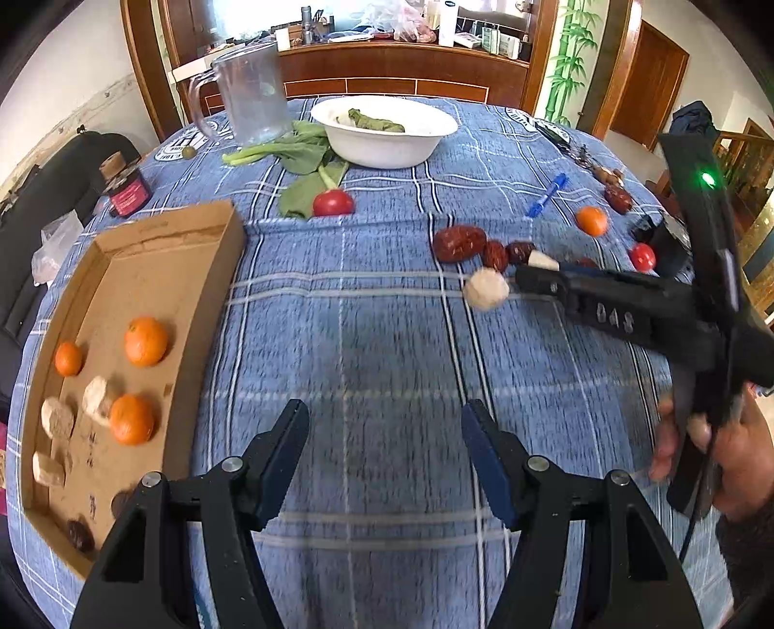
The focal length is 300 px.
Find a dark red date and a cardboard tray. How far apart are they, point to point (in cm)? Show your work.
Dark red date: at (458, 243), depth ≈ 19.7 cm
Cardboard tray: at (168, 267), depth ≈ 21.1 cm
Difference across the image ≈ 24.6 cm
Depth difference = 21.1 - 19.7 = 1.4 cm
Total distance = √(difference across the image² + depth difference²) = √(24.6² + 1.4²) = 24.6 cm
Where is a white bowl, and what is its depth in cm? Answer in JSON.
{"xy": [375, 149], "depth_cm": 24.1}
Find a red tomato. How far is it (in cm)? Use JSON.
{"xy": [332, 202], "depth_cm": 21.7}
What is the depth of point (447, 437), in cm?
15.3
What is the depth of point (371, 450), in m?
0.149
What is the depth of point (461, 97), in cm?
63.5
